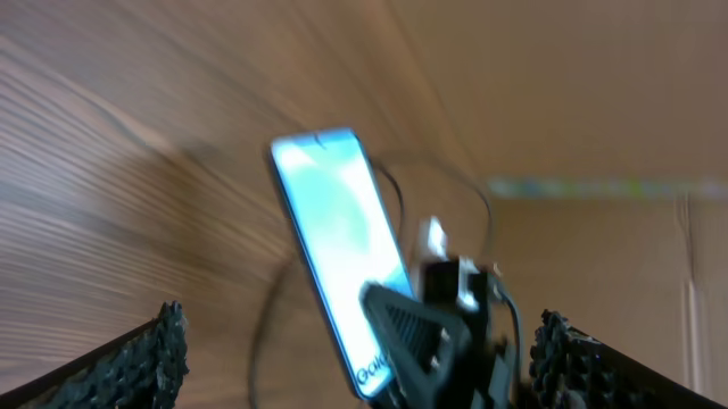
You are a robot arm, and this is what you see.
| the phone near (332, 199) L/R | left |
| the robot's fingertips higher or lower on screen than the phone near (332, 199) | lower |
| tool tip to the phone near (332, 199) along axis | 0.14 meters |
